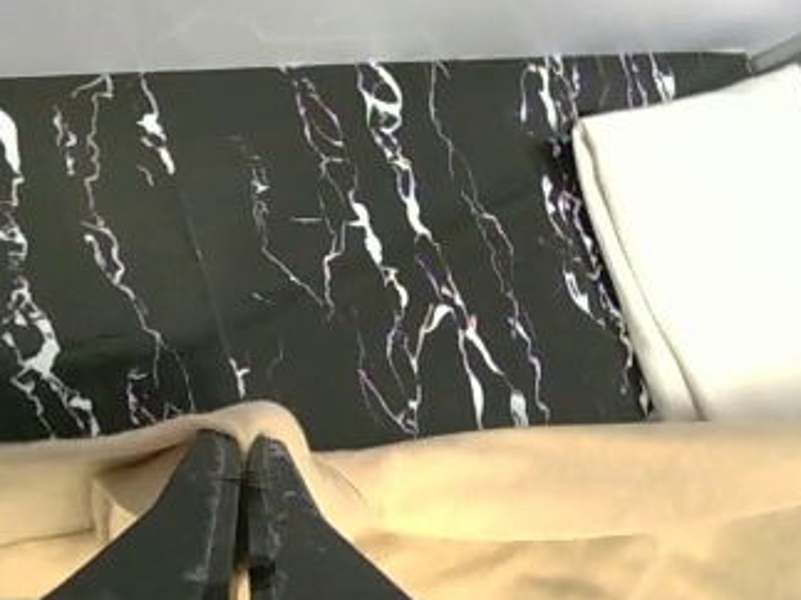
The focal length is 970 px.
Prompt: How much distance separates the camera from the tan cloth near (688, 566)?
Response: 0.502 m or so.

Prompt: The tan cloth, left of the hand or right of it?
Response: My answer: right.

